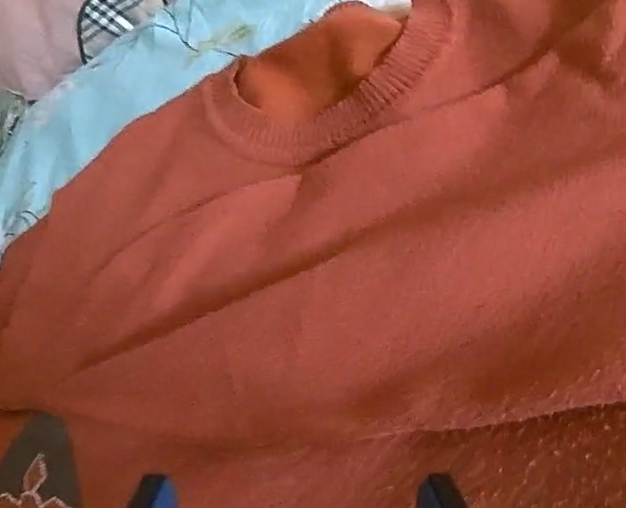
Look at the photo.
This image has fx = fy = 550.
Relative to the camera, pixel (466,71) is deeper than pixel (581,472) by 12.8 cm.
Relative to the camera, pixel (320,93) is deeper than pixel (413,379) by 12.1 cm.
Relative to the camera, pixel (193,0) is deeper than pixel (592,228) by 28.5 cm.
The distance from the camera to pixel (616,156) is 17.8 cm.
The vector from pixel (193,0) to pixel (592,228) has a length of 41.3 cm.
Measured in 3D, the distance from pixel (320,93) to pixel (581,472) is 23.3 cm.
